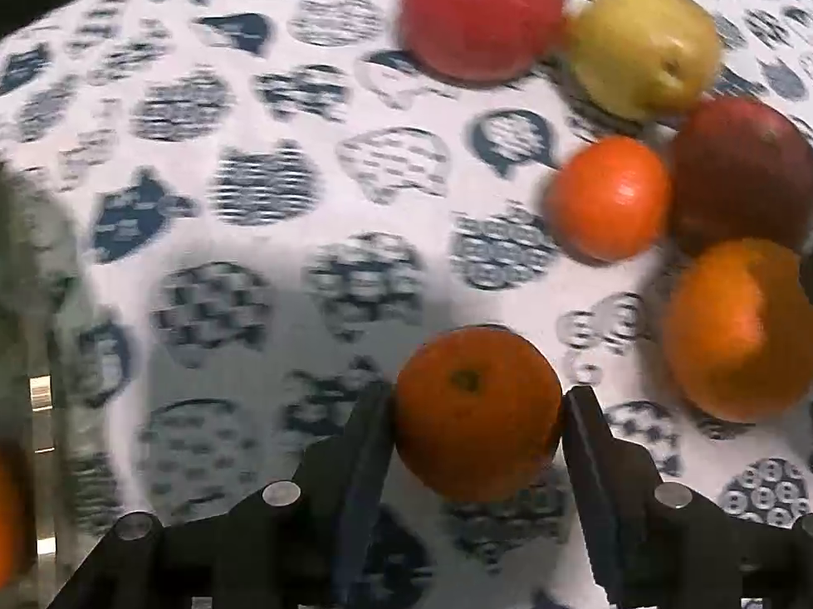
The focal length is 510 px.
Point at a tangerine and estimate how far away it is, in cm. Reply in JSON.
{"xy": [608, 202], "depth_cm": 16.9}
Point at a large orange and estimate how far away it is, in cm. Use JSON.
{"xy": [478, 393], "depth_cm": 11.1}
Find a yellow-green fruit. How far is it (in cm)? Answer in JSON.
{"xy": [644, 49], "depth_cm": 17.5}
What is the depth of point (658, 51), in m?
0.173
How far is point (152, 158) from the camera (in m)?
0.161
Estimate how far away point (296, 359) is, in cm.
15.0
